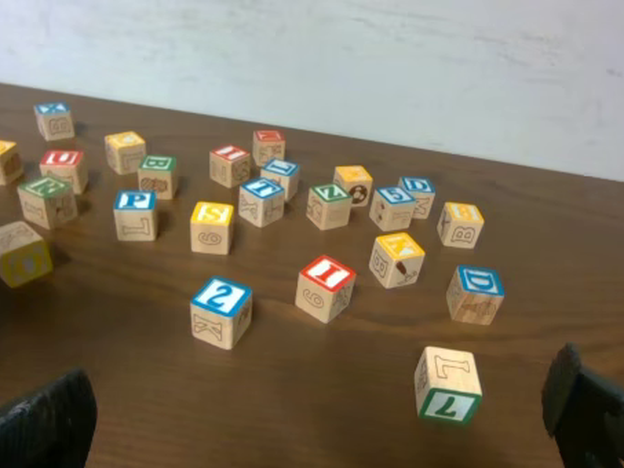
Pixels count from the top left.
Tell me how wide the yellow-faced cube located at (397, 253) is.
approx. 3.9 cm
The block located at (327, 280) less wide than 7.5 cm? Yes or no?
yes
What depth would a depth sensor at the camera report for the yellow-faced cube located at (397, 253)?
approx. 34.4 cm
